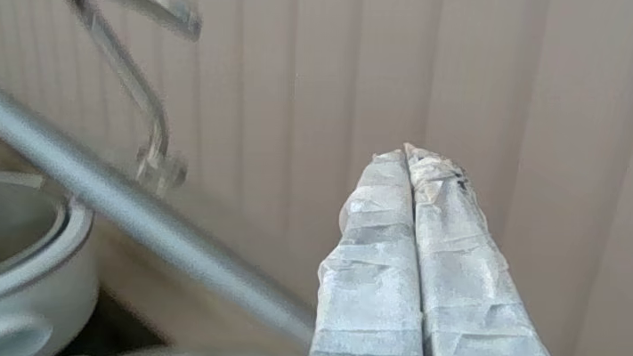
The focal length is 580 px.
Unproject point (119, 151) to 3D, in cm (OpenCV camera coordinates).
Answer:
(-24.5, -3.2, 72.9)

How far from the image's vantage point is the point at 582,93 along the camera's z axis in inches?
12.87

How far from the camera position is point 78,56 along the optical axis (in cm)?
73.6

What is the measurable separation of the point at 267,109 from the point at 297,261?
148 millimetres

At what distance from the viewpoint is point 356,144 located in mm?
460

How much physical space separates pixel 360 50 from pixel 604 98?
186 mm

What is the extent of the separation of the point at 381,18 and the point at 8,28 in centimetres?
68.1

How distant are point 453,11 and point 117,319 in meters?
0.511

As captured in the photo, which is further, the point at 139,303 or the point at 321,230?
the point at 139,303

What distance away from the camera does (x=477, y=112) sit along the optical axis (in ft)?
1.241

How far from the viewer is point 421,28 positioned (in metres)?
0.394

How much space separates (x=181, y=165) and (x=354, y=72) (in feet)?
0.908

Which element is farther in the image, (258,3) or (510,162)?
(258,3)

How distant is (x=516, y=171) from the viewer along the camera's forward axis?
14.49 inches

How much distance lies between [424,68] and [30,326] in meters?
0.432

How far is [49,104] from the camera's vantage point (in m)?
0.833

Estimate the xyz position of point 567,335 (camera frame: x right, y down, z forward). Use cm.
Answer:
(17.2, 10.8, 36.9)

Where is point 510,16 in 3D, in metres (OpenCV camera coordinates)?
(0.122, -0.101, 0.348)

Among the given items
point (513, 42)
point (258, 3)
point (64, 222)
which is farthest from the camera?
point (64, 222)

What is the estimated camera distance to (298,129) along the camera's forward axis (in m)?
0.501

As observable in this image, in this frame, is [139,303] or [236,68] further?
[139,303]

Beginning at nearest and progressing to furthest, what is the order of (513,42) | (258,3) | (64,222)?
(513,42) → (258,3) → (64,222)

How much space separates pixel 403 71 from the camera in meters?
0.413
